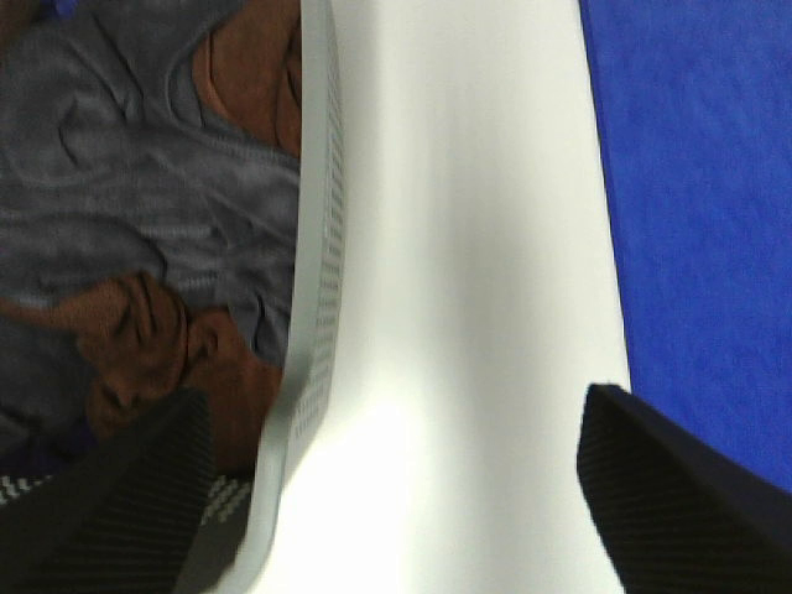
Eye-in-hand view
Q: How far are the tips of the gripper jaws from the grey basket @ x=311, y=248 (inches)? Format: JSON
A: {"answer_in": 5.4}
